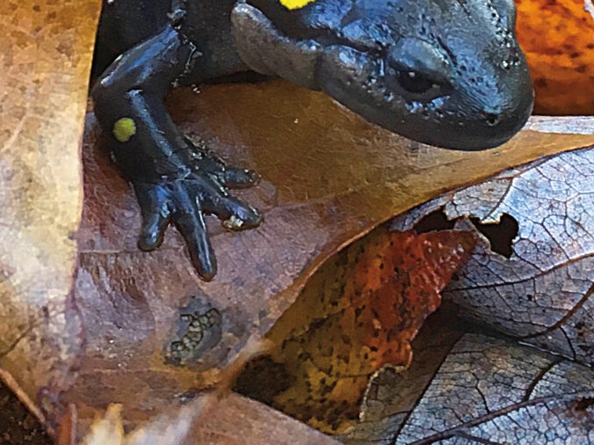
How far is the spotted salamander at column 294, row 28 from me, looking through this camera? Answer in cm. Reply in plain English.
Its depth is about 13.7cm.
